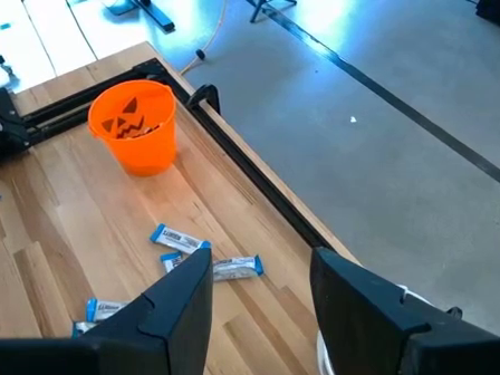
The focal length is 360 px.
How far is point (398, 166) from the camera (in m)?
1.75
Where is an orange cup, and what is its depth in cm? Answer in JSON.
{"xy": [132, 111], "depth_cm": 68.5}
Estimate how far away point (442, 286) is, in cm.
141.5
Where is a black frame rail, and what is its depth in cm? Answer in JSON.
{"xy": [58, 117], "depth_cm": 76.7}
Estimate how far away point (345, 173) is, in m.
1.74
